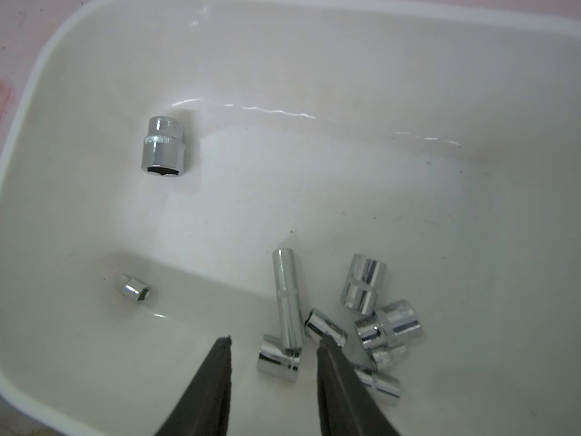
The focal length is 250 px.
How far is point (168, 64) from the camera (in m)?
0.140
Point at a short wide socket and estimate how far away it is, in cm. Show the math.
Position in the image: (278, 363)
Edge pixels: (259, 351), (299, 364)
Apparent span = sqrt((299 - 259)^2 + (364 - 351)^2) = 42 px
Actual span: about 2.3 cm
Depth = focal length * actual span / apparent span = 250 * 2.3 / 42 = 13.7 cm
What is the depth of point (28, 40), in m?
0.204
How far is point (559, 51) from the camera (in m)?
0.087
